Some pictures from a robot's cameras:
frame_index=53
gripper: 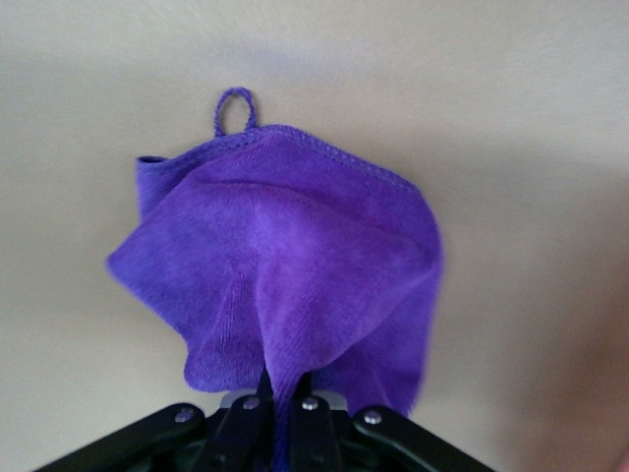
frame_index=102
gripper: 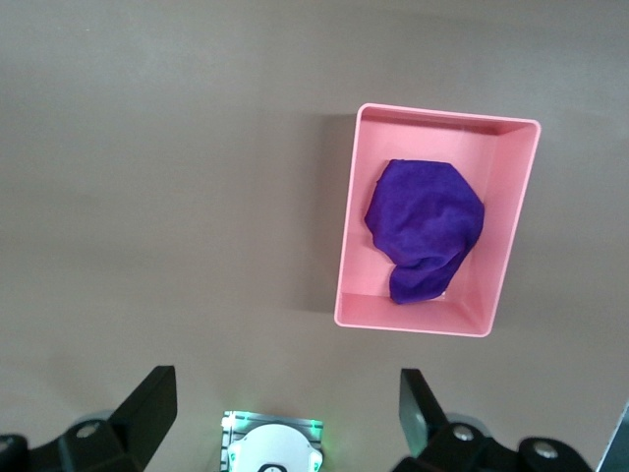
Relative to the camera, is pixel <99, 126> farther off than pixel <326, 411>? No
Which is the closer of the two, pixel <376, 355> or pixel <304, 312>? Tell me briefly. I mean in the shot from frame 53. Pixel <304, 312>, by the look of it.
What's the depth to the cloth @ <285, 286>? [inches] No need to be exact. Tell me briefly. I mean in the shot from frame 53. Around 6 inches.
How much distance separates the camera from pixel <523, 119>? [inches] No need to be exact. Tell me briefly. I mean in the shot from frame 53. Close to 6 inches.
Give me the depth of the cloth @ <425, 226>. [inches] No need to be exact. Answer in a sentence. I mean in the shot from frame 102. The cloth @ <425, 226> sits about 23 inches away.
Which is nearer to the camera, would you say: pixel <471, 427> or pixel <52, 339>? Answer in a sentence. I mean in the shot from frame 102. I'd say pixel <471, 427>.
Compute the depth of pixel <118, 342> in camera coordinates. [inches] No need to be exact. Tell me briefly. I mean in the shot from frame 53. Around 9 inches.
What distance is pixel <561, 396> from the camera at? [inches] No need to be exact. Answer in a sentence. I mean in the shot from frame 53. I'd estimate 9 inches.
